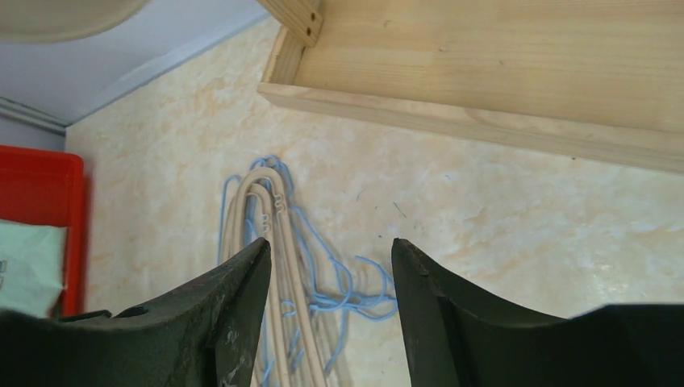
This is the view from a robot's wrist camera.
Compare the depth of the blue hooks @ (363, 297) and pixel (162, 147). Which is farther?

Pixel (162, 147).

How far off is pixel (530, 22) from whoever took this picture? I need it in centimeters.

38.4 cm.

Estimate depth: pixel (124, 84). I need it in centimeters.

72.1 cm.

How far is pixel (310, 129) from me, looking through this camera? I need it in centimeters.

49.1 cm.

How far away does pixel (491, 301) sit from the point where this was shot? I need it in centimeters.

8.2 cm.

